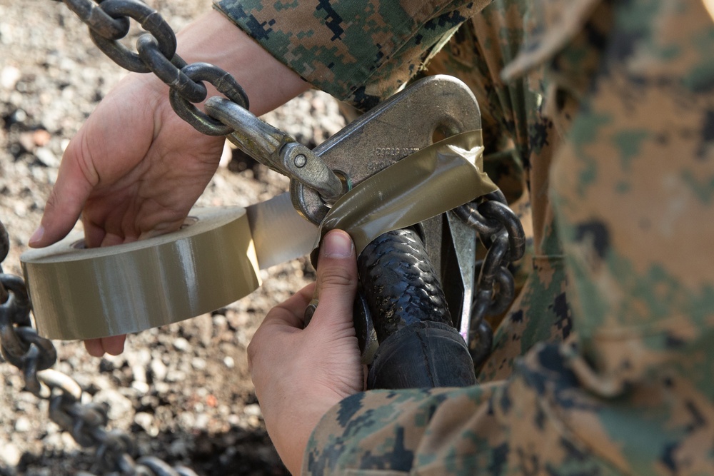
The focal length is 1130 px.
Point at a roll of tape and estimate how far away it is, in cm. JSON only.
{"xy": [143, 277], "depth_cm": 69.4}
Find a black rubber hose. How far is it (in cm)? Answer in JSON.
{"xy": [410, 317], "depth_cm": 62.1}
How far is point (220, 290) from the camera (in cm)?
71.6
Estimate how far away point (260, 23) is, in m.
0.729
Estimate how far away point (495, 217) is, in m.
0.698
